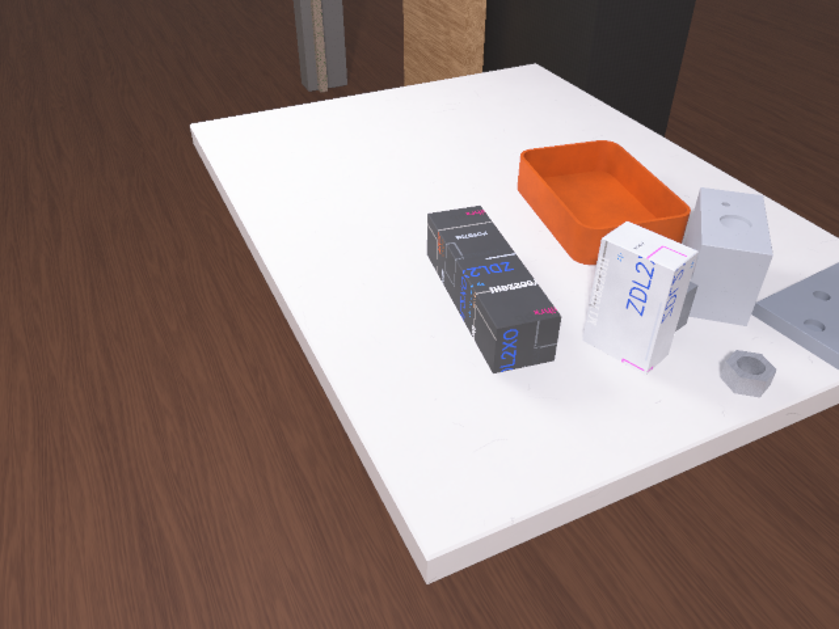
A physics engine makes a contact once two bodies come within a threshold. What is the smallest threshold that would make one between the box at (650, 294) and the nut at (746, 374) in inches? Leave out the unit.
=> 1.7
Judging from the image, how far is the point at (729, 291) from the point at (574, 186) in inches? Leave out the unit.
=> 9.8
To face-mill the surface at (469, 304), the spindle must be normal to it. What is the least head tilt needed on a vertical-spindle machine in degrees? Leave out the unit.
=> 90
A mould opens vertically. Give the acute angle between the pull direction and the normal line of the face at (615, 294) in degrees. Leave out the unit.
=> 90
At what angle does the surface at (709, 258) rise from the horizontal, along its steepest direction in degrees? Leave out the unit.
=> 90
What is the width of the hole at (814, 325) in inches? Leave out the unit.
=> 0.6
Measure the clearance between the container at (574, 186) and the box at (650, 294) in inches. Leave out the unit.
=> 3.4
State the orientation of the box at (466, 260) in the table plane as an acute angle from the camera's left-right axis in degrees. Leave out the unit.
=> 73
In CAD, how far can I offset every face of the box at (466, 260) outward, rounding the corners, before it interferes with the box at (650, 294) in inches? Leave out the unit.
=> 1.3
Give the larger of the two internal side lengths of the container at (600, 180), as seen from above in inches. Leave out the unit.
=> 6.5
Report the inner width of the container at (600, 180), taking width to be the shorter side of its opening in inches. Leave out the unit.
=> 4.3
